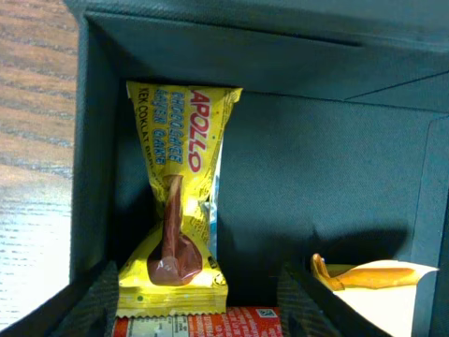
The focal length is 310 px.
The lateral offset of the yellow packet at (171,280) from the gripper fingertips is one centimetre left.
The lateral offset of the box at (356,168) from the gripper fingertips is nine centimetres right.
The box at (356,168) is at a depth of seventeen centimetres.
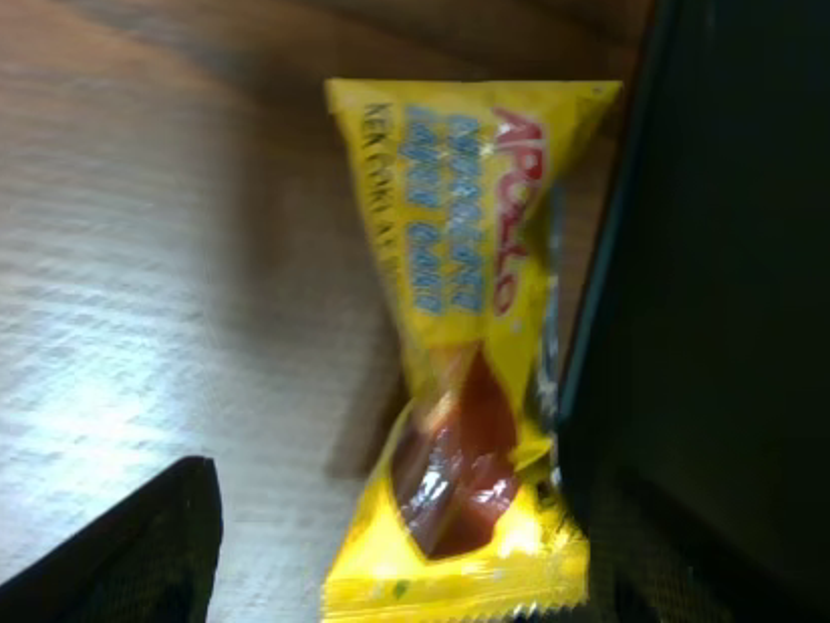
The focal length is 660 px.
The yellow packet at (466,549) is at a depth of thirteen centimetres.
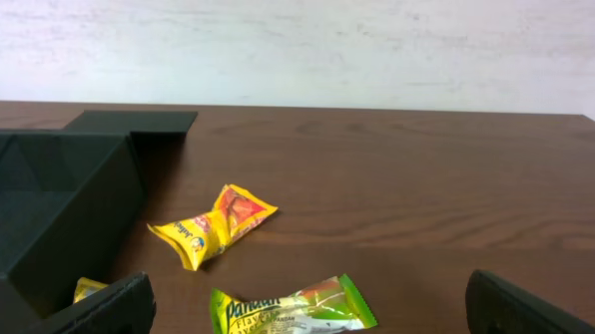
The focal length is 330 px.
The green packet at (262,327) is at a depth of twenty-three centimetres.
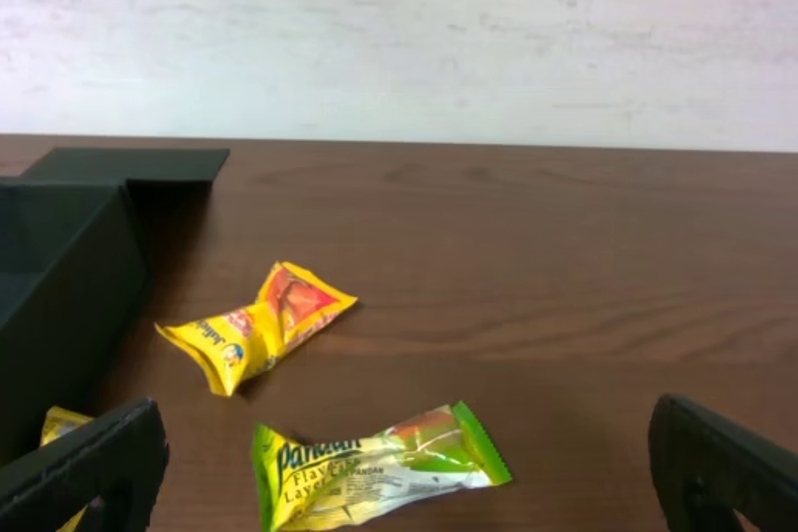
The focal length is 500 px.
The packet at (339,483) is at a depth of twenty-three centimetres.
